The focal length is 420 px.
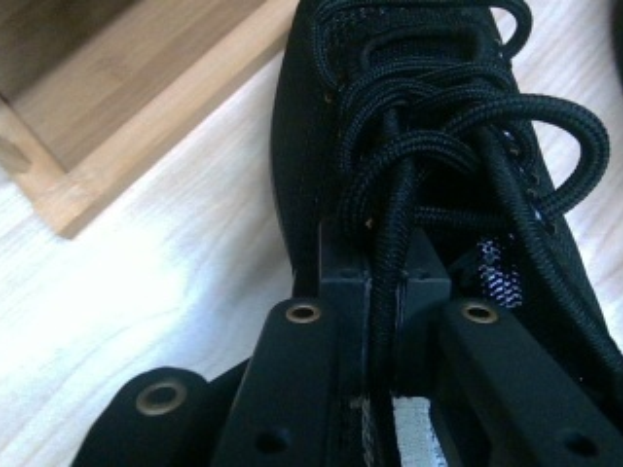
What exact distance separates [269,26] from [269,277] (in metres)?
0.13

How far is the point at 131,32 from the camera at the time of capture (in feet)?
0.72

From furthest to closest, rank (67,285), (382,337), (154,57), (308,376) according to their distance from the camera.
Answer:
(154,57)
(67,285)
(382,337)
(308,376)

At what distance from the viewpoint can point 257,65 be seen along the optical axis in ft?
0.69

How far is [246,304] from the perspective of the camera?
18.4cm

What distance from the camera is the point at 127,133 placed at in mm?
201

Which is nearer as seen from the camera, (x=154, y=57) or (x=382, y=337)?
(x=382, y=337)

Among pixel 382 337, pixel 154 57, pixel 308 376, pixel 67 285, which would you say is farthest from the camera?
pixel 154 57

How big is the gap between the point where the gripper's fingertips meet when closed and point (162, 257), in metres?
0.11

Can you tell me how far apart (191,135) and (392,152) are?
14.6cm

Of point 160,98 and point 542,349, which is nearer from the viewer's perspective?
point 542,349

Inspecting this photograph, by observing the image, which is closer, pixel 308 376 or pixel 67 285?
pixel 308 376

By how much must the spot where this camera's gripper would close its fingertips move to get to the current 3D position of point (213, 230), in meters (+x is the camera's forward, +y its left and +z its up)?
(0.081, 0.058, 0.009)

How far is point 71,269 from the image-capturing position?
197 mm

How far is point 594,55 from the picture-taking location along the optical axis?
7.71 inches

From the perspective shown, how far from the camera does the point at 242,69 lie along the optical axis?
0.677 ft

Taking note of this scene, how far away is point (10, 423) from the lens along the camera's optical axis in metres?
0.18

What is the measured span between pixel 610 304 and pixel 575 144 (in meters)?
0.07

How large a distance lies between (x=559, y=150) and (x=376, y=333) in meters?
0.15

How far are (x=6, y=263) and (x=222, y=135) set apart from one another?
0.385 feet

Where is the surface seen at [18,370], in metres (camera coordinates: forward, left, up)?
(0.187, 0.127, -0.060)

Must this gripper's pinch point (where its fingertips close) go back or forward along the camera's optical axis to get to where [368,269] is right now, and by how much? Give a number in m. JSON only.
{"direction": "back", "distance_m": 0.029}

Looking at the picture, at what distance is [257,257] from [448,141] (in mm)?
117

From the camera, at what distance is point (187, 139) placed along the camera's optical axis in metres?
0.21

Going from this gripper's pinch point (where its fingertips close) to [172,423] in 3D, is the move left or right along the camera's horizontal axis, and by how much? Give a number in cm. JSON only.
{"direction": "left", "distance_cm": 3.2}

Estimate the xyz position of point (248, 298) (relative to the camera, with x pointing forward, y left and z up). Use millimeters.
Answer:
(184, 27, -28)

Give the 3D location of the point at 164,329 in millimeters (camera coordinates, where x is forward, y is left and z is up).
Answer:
(185, 63, -42)
